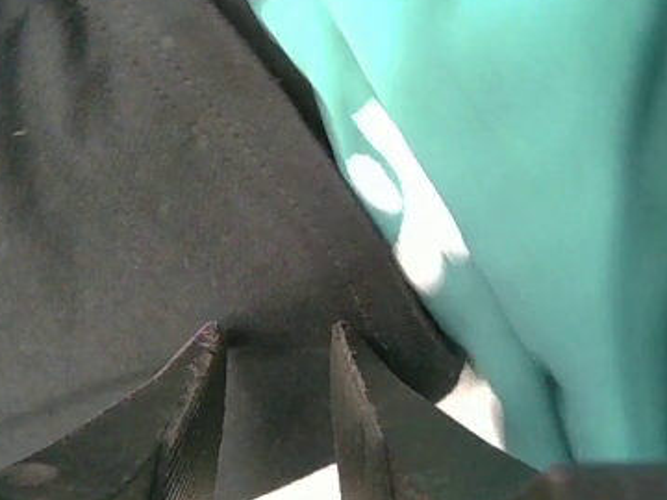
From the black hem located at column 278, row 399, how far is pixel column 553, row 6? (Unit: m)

Around 0.095 m.

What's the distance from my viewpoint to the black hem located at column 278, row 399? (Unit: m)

Around 0.153 m.

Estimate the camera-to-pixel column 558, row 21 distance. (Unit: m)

Around 0.093 m.

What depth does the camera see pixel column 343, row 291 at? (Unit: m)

Around 0.141 m.

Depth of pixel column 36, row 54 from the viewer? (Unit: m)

Around 0.145 m.

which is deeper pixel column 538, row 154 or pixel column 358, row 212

Pixel column 358, row 212.

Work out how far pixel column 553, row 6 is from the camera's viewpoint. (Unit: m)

Around 0.093 m.

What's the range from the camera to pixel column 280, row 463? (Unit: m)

Around 0.158 m.

